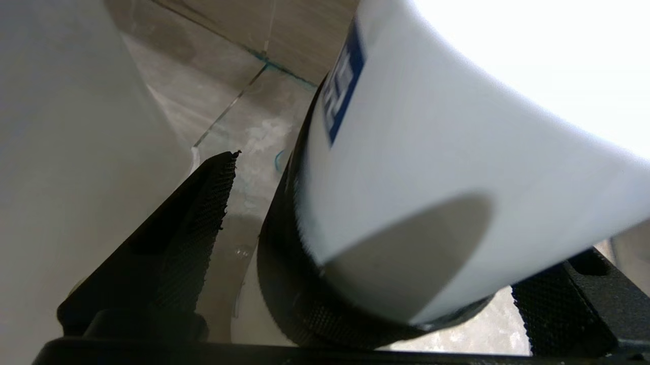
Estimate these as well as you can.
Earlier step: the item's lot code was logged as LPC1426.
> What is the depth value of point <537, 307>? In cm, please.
8.3 centimeters
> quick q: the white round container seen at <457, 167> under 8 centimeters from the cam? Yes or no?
yes
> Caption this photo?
A rounded white object with a blue label is seen close up near black gripper fingers above a tiled surface.
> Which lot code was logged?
LPC1426
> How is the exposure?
Overexposed at top right, dim elsewhere
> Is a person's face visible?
No, there is no face in view.
